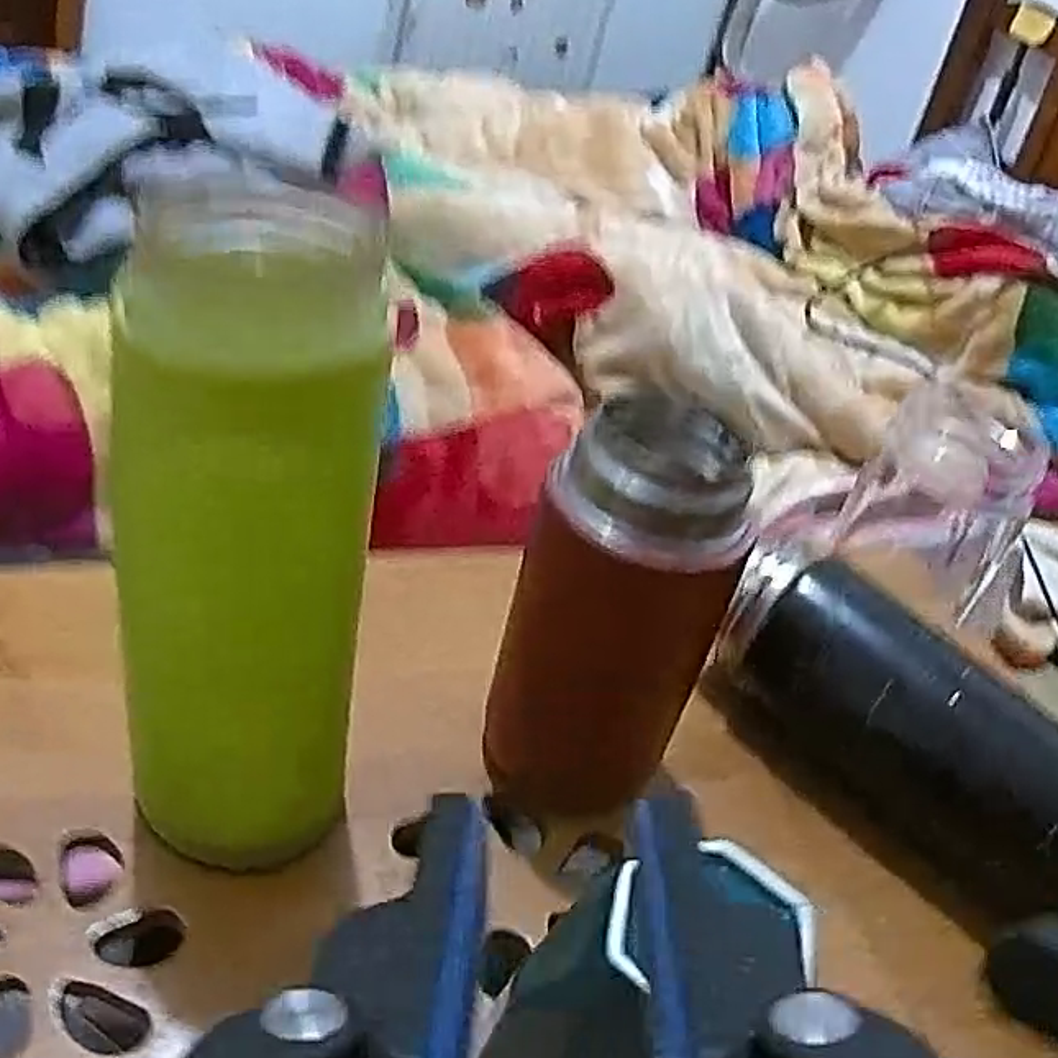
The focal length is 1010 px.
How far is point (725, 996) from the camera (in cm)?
8.7
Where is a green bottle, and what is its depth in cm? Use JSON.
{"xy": [246, 292], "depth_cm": 17.7}
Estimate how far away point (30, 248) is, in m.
0.639
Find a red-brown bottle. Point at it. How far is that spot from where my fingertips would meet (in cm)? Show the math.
Where the fingertips would meet: pixel (573, 833), depth ≈ 13.1 cm
Red-brown bottle: pixel (638, 543), depth ≈ 25.5 cm
Ahead = object depth − fingertip depth = 25.5 − 13.1 = 12.4 cm
Right of the fingertips ≈ 1.6 cm
Down from the fingertips ≈ -4.2 cm
Distance = √(ahead² + right² + down²) = √(12.4² + 1.6² + (-4.2)²) = 13.2 cm
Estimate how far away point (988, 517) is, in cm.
35.8
